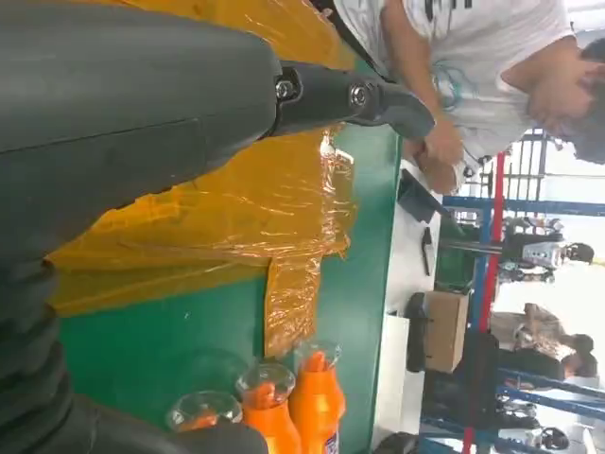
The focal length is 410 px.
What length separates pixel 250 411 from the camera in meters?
0.395

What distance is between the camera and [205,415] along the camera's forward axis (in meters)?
0.343

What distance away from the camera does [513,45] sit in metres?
0.739

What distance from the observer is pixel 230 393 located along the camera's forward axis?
0.414m
